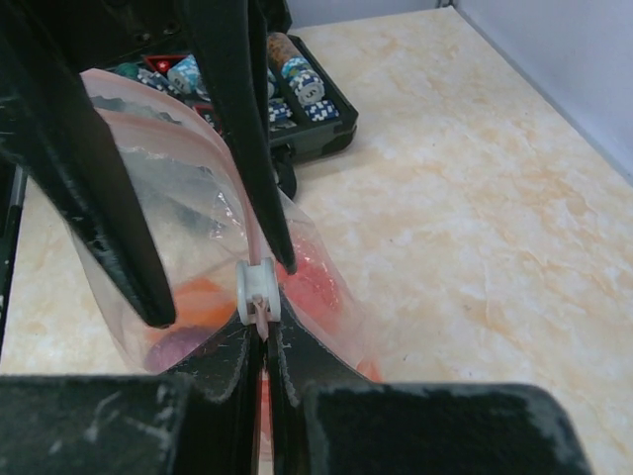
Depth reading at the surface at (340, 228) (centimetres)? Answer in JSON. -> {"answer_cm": 47.5}
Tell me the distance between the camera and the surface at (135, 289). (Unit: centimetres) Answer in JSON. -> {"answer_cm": 8.8}
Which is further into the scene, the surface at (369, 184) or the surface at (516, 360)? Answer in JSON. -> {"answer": "surface at (369, 184)"}
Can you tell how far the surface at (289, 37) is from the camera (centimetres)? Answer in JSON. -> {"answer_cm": 60.4}
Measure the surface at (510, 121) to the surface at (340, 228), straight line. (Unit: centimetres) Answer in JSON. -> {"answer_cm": 30.1}
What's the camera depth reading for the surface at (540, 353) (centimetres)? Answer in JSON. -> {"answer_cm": 40.2}
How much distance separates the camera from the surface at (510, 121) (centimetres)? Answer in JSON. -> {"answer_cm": 59.8}
